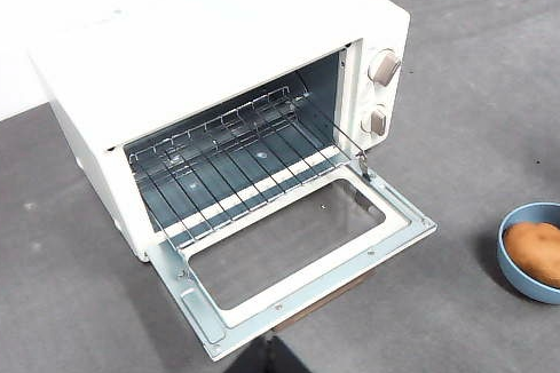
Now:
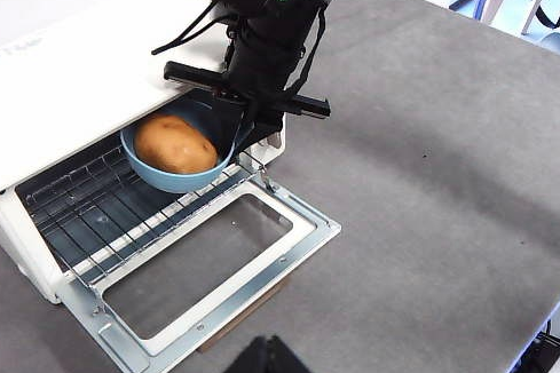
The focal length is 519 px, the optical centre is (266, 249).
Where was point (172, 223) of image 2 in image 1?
[263, 199]
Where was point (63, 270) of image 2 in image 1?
[155, 230]
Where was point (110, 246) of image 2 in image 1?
[201, 213]
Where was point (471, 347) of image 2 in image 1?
out of view
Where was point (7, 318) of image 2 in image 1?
[97, 268]
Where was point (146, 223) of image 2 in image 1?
[238, 195]
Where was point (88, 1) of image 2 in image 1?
out of view
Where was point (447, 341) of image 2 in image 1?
[535, 364]
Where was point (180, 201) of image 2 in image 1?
[273, 178]
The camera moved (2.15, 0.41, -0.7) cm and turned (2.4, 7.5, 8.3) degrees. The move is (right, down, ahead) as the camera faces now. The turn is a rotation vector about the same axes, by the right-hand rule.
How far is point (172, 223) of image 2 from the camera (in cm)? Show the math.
Same point in image 1: (263, 199)
Lens distortion: small
With the camera's turn undone = (263, 199) rotated by (-2.4, -7.5, -8.3) degrees = (189, 226)
Disparity in x = 189 - 172 = 17 px
Pixels from centre = 189 - 266 = -77 px
Depth = (focal length × move right - pixels from centre × move ahead) / disparity = (519 × 2.15 - (-77) × (-0.7)) / 17 = (1115.85 - 53.9) / 17 = 1061.95 / 17 = 62.5 cm
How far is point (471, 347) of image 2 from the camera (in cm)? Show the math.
Same point in image 1: out of view, so can't triangulate
Depth by eye ≈ 55.9 cm
